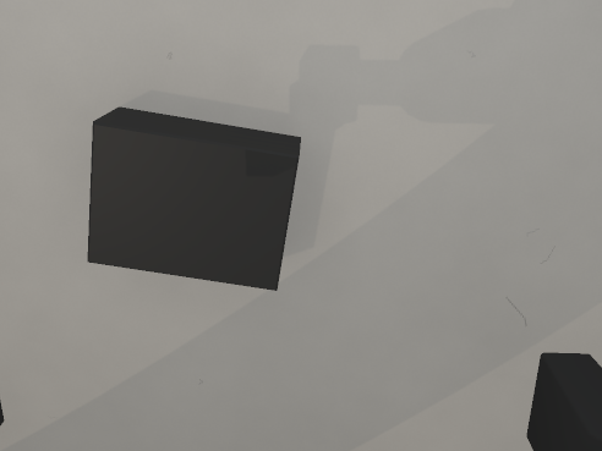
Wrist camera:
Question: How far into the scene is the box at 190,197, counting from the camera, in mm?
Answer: 213 millimetres

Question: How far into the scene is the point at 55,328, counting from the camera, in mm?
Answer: 268 millimetres

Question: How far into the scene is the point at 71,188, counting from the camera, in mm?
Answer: 245 millimetres

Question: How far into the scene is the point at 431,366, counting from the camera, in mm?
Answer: 272 millimetres

